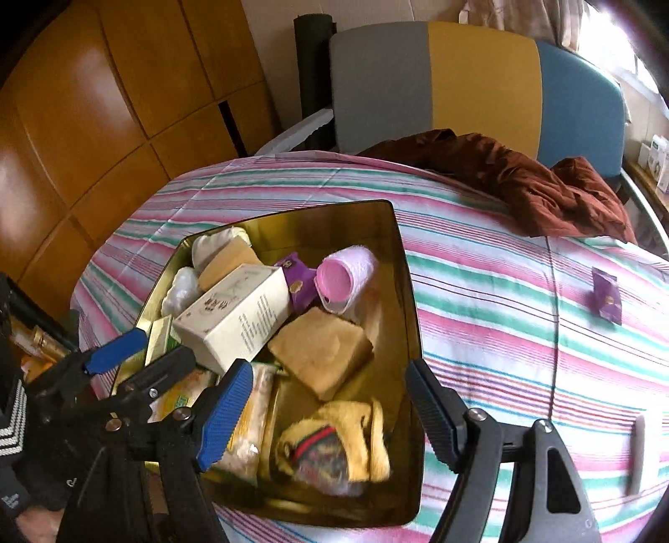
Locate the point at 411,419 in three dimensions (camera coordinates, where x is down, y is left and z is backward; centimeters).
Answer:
(9.6, -6.2, -16.8)

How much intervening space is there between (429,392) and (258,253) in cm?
28.6

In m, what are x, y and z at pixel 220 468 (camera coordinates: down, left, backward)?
(0.136, 0.082, -0.148)

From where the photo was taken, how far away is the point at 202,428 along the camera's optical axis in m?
0.066

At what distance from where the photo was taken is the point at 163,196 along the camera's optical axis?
603 millimetres

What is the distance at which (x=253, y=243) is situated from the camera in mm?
316

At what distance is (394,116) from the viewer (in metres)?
0.725

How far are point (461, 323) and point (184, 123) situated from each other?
1134mm

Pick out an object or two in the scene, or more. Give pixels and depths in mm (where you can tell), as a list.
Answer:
- pink roller (343, 280): 191 mm
- gold tin (410, 318)
- purple packet (606, 299)
- cream box (238, 318): 187 mm
- brown garment (523, 180): 241 mm
- yellow cloth (351, 443): 125 mm

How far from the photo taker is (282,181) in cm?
44.4

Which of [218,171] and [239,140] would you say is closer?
[218,171]

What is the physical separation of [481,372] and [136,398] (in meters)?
0.238

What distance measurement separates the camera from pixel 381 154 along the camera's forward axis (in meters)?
0.584

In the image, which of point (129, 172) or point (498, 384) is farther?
point (129, 172)

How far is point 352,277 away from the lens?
7.27 inches

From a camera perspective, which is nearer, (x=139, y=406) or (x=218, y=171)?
(x=139, y=406)

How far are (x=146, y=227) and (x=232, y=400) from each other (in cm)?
61.7

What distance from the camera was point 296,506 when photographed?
141 millimetres
